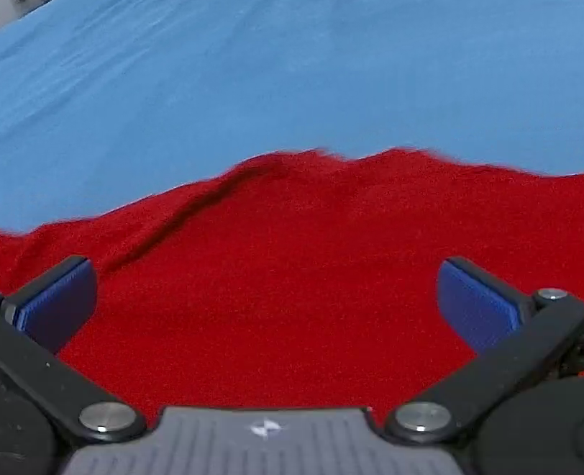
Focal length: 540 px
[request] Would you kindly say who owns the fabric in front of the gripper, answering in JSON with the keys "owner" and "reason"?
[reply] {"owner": null, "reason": "The photo doesn't show who owns the fabric, so I can't tell."}
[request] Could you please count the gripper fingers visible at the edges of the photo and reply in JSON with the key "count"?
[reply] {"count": 2}
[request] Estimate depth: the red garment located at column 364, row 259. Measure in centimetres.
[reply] 29.6 cm
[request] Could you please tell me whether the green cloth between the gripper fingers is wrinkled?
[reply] It's wrinkled, but red, not green.
